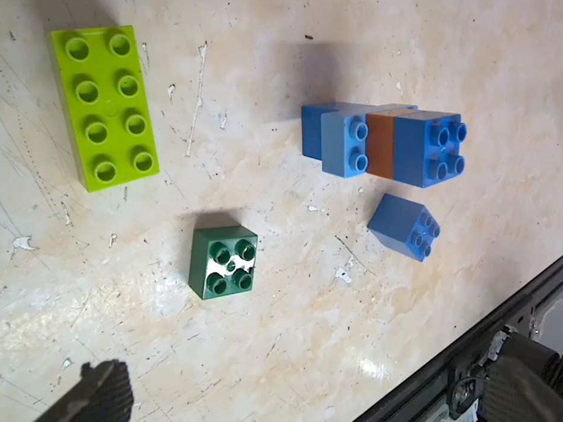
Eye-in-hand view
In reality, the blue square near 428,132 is 0.04 metres wide.
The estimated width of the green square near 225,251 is 0.04 metres.
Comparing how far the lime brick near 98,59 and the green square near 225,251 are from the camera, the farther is the green square.
